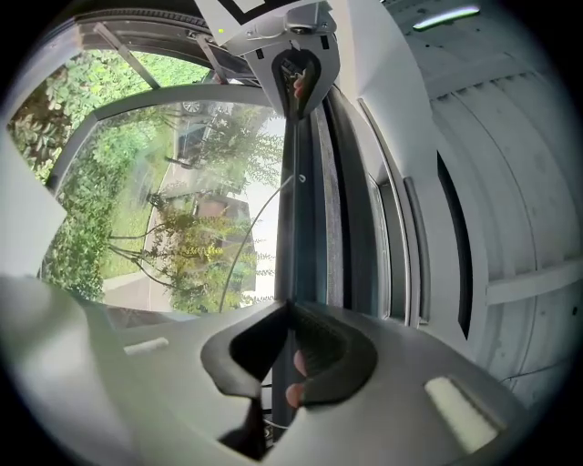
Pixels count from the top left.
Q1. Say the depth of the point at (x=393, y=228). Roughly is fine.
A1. Roughly 0.66 m.

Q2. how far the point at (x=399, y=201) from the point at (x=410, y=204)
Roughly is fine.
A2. Approximately 0.59 m.

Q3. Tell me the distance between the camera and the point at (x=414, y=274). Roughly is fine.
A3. Close to 0.18 m.

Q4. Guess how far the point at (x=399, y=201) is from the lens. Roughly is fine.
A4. Maybe 0.21 m.

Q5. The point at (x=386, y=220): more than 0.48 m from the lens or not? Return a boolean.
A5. true

